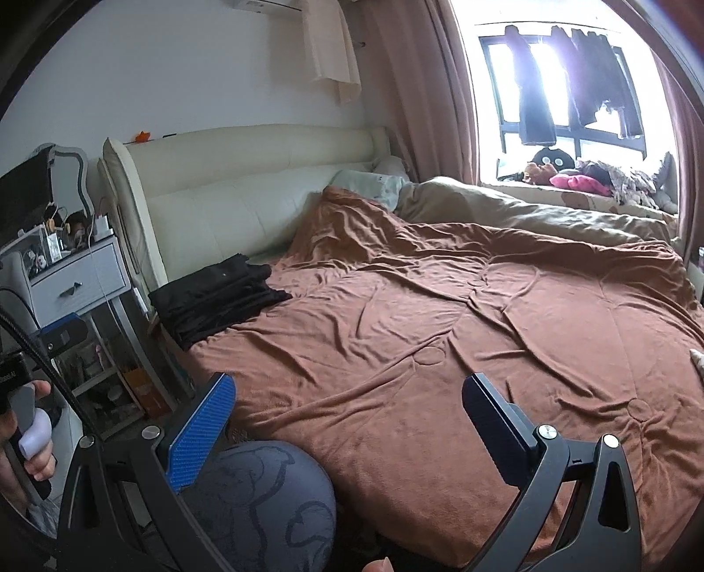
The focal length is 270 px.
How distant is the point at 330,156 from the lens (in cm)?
157.8

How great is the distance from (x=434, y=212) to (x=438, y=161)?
1.985 ft

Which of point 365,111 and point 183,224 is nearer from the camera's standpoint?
point 183,224

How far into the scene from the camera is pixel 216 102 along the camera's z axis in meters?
1.101

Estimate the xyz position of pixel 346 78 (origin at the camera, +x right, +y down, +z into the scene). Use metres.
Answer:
(-0.026, -1.432, 1.370)

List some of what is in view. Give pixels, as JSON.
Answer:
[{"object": "white nightstand", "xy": [79, 282]}, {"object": "brown blanket", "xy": [462, 335]}]

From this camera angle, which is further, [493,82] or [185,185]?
[493,82]

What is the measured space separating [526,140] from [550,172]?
289 mm

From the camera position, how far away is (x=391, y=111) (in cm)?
160.4

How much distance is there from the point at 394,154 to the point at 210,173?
1.267 meters

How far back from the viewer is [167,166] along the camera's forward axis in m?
0.967

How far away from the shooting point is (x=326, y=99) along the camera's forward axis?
1.544m

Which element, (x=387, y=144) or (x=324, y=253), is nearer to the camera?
(x=324, y=253)

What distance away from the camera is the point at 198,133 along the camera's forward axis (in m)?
1.052

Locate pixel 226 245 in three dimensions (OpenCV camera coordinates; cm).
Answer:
(-57.0, -24.9, 116.9)

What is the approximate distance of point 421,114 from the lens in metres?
1.489

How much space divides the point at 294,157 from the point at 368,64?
41.42 inches

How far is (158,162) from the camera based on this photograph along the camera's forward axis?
3.072 feet
